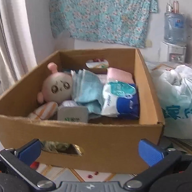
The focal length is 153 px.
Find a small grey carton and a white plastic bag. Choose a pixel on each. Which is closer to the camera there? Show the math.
Small grey carton: pixel (72, 113), depth ~ 26.5 cm
White plastic bag: pixel (186, 100), depth ~ 19.8 cm
Comparison: 19.8 < 26.5
Closer: white plastic bag
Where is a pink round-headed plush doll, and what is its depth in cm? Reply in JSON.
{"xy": [57, 88], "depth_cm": 34.0}
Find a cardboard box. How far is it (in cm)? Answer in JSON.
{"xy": [98, 143], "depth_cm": 18.0}
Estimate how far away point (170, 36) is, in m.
1.418
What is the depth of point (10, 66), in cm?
159.0
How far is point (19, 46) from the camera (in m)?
1.522
